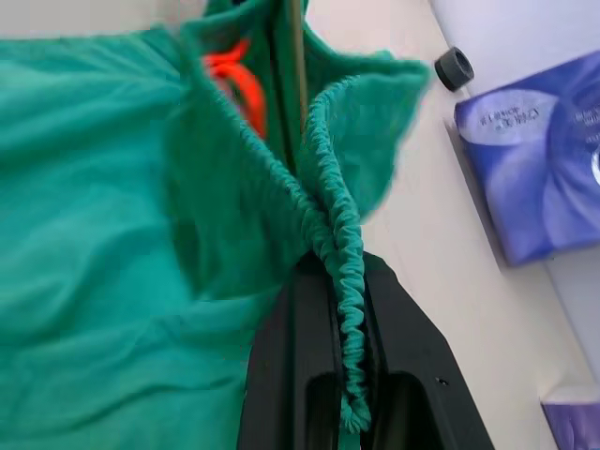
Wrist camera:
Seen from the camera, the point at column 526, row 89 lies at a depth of 0.478 m.
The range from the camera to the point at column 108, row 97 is 0.181 m.
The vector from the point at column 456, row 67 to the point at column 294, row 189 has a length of 0.591 m.
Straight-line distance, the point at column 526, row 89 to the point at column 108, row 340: 0.550 m.
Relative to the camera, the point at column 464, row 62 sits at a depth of 0.597 m.
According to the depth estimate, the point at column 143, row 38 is 0.215 m from the camera.
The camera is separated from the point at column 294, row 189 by 0.096 m.
